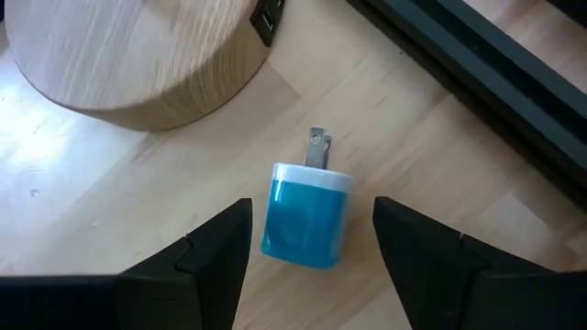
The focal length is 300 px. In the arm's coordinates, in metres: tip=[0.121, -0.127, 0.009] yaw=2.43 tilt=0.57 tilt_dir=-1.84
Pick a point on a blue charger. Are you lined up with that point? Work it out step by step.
Blue charger: pixel (305, 214)
Going straight down, the gripper lands at: (320, 214)
Gap right in the image ~ -0.005 m
Gap up in the image ~ 0.000 m
Image right, in the arm's axes = (cos(yaw), sin(yaw)) = (cos(2.43), sin(2.43)) = (-0.757, 0.653)
Image up, in the arm's axes = (-sin(yaw), cos(yaw)) = (-0.653, -0.757)
Move = gap right * image right + gap up * image up = -0.005 * (-0.757, 0.653) + 0.000 * (-0.653, -0.757) = (0.004, -0.003) m
Goal = tip + move = (0.121, -0.127) + (0.004, -0.003) = (0.125, -0.130) m
Distance to move = sqrt(0.004**2 + (-0.003)**2) = 0.005 m
Lined up (within 0.02 m)? 0.005 < 0.02, so yes
